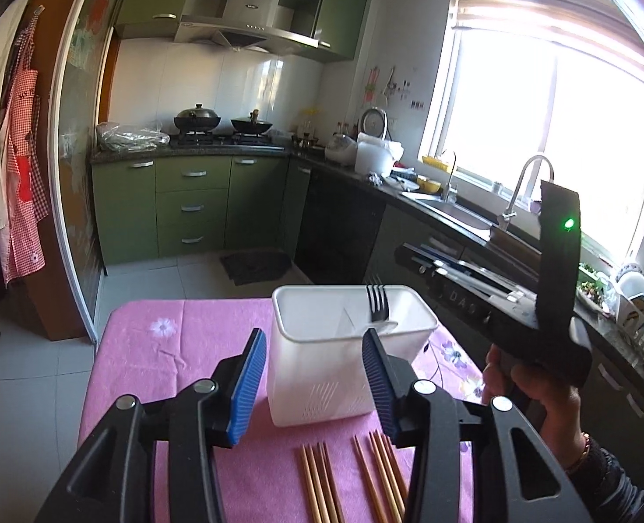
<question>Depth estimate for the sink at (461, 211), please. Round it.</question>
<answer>Somewhere near 122 cm.</answer>
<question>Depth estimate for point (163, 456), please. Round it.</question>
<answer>Somewhere near 19 cm.</answer>
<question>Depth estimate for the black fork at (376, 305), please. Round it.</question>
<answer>Somewhere near 25 cm.</answer>
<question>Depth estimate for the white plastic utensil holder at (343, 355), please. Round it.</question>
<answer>Somewhere near 20 cm.</answer>
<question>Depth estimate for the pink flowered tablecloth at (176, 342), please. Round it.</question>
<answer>Somewhere near 33 cm.</answer>
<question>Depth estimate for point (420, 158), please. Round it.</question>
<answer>Somewhere near 154 cm.</answer>
